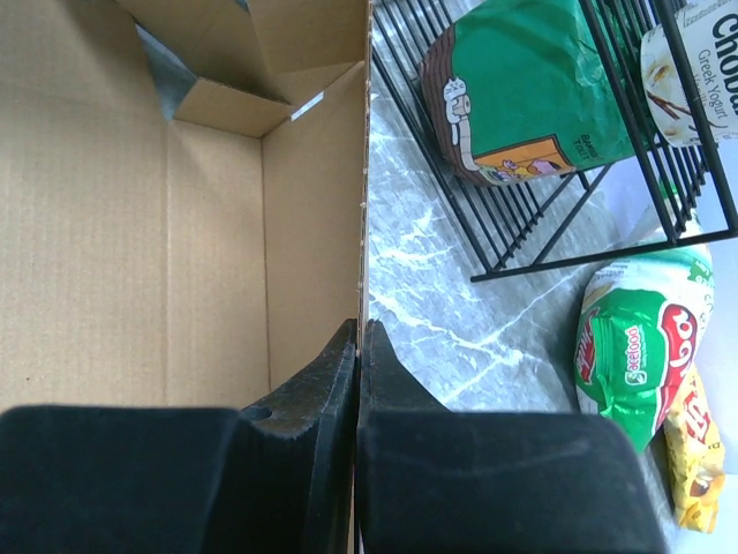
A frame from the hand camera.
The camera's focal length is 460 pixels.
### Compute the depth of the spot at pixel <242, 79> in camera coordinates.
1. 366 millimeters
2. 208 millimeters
2

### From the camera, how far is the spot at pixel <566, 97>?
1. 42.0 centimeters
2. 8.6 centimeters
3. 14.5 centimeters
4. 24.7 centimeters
4

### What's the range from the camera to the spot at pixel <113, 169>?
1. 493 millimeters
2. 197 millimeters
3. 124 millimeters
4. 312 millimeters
2

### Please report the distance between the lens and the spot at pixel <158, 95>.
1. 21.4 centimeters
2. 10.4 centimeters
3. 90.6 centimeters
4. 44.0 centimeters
1

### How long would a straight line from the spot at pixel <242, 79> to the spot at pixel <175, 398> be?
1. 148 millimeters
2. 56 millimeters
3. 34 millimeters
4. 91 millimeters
1

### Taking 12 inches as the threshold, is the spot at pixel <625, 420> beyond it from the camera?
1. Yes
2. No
1

